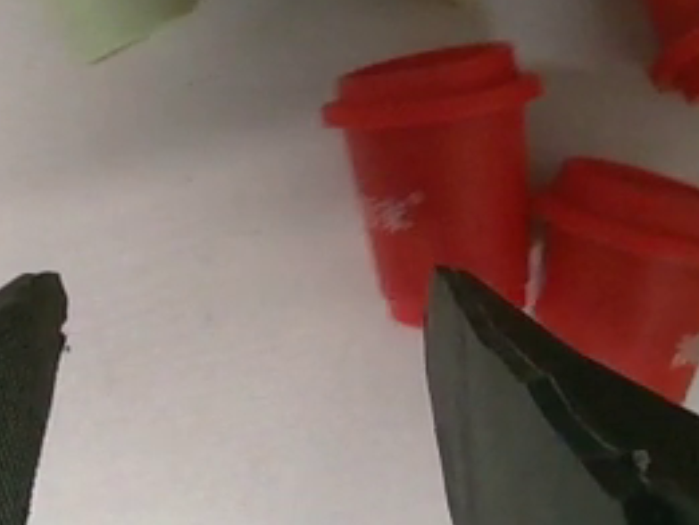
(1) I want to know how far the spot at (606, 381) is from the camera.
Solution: The depth is 4.1 in.
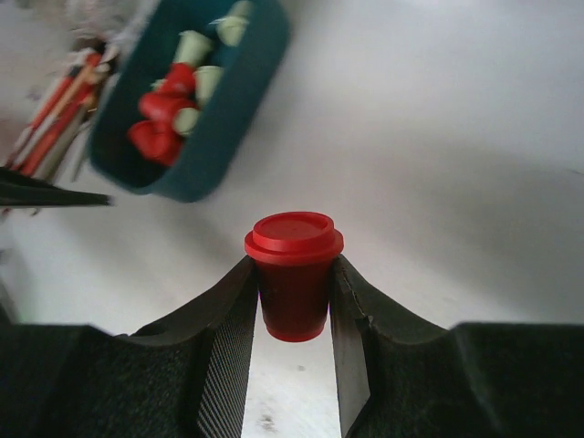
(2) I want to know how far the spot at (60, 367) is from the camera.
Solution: The depth is 1.3 in.
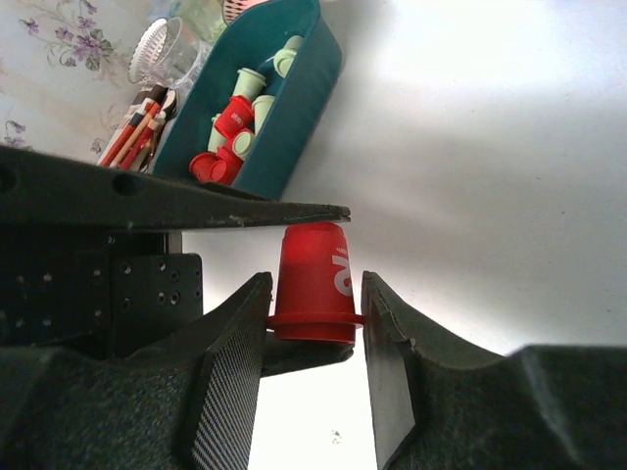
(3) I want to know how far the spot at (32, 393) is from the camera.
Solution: The depth is 1.3 in.
